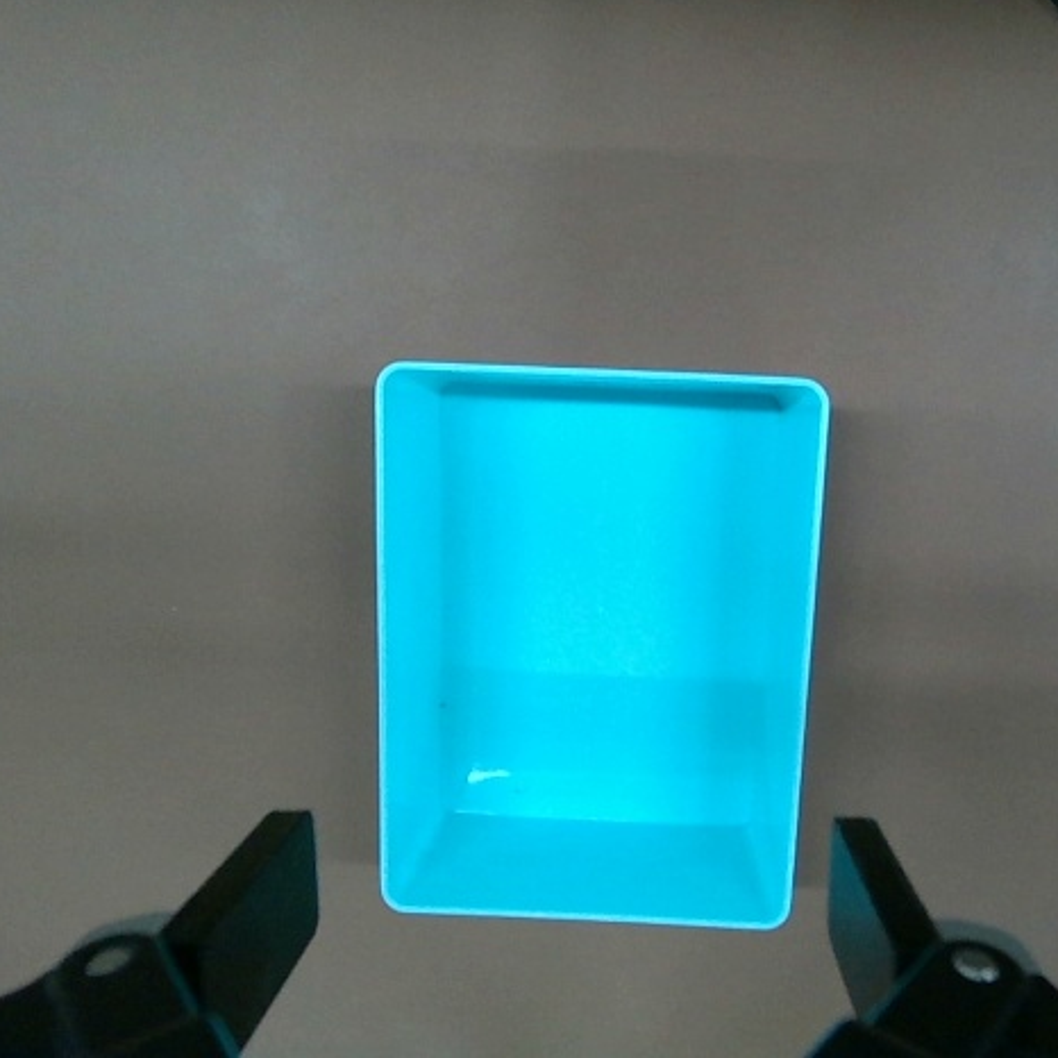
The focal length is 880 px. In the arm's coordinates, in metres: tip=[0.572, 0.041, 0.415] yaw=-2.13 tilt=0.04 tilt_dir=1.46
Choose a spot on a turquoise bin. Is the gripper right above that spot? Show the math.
Turquoise bin: at (600, 534)
Going straight down, the gripper lands at: (637, 527)
Offset right in the picture ≈ -0.024 m
Offset up in the picture ≈ -0.005 m
Picture right, in the arm's axes = (cos(yaw), sin(yaw)) = (cos(-2.13), sin(-2.13)) = (-0.531, -0.848)
Picture up, in the arm's axes = (-sin(yaw), cos(yaw)) = (0.848, -0.531)
Move = offset right × picture right + offset up × picture up = -0.024 × (-0.531, -0.848) + (-0.005) × (0.848, -0.531) = (0.009, 0.023) m
Goal = tip + move = (0.572, 0.041) + (0.009, 0.023) = (0.581, 0.064) m
Length of the move = √(0.009² + 0.023²) = 0.025 m
Lined up (within 0.02 m)? 0.025 ≥ 0.02, so no
